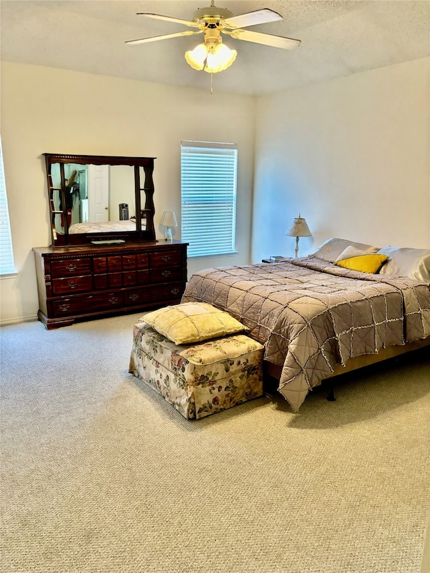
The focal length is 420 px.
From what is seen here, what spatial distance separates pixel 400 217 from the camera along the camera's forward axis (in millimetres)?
4348

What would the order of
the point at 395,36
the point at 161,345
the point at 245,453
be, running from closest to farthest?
the point at 245,453 → the point at 161,345 → the point at 395,36

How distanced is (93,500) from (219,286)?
6.36ft

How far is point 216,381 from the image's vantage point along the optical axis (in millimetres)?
2834

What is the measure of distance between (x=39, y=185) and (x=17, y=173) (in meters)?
0.25

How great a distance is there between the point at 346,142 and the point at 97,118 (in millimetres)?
2856

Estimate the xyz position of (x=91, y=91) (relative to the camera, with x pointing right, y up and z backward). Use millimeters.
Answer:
(-1378, 2178, -4707)

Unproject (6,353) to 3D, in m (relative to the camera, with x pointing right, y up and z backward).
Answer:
(-1.91, -0.61, -3.85)

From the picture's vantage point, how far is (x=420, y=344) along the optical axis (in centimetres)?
359

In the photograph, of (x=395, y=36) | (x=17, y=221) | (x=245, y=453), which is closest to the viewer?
(x=245, y=453)

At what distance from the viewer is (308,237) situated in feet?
17.9

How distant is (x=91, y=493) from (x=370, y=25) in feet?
13.8

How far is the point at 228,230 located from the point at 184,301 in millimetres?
2503

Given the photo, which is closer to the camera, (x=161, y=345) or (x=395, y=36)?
(x=161, y=345)

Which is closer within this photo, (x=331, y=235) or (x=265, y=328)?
(x=265, y=328)

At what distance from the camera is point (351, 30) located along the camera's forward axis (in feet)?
12.7

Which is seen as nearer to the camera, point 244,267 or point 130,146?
point 244,267

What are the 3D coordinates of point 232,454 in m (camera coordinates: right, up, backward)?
(0.10, -0.99, -2.47)

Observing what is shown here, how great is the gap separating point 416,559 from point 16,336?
12.6 feet

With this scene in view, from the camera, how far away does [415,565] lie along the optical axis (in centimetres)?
177

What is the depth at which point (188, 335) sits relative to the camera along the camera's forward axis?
9.55ft

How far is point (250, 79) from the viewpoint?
17.5 feet

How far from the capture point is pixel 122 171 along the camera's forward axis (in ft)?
16.6
